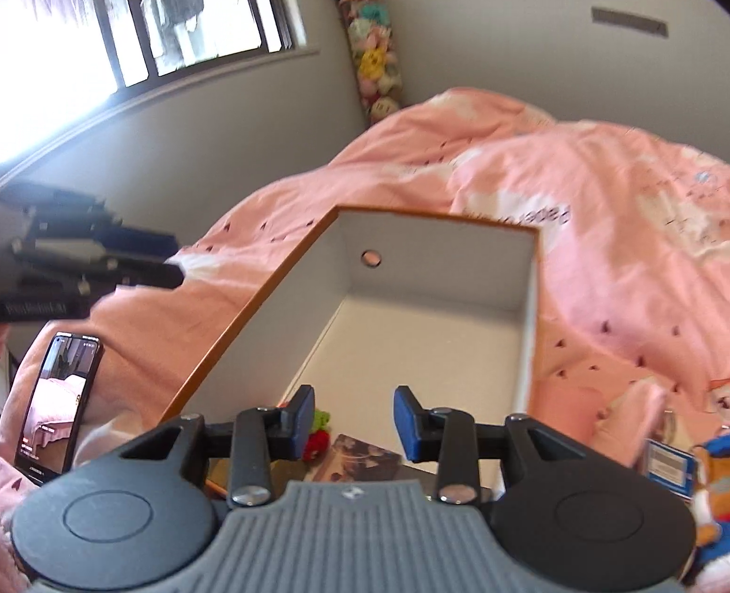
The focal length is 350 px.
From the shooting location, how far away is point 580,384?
30.2 cm

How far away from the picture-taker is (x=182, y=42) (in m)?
1.190

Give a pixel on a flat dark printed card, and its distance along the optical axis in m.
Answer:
(357, 458), 0.265 m

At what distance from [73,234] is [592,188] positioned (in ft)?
2.025

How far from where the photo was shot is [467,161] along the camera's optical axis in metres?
0.598

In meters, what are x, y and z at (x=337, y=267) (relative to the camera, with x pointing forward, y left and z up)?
(0.421, 0.033, 0.034)

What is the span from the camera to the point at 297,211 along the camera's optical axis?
0.591 meters

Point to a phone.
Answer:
(55,402)

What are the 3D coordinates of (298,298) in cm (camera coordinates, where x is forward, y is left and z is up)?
(35.0, 6.7, -0.2)

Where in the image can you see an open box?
(530, 322)

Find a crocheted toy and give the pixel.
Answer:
(316,433)

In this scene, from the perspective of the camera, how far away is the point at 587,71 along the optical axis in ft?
4.181

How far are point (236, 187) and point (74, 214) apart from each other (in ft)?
4.866

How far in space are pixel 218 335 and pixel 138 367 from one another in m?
0.093

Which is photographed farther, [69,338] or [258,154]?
[258,154]

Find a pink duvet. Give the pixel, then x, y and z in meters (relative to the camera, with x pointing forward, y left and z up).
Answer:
(619, 219), at (0.414, -0.379, 0.119)

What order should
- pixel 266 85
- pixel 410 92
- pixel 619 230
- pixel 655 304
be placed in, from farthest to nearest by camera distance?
pixel 410 92 > pixel 266 85 > pixel 619 230 > pixel 655 304

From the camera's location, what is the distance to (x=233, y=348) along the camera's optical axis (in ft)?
0.888

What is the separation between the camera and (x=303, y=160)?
1.801 meters

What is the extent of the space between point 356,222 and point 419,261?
0.280 feet

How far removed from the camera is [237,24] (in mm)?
1380

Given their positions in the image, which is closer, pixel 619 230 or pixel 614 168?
pixel 619 230
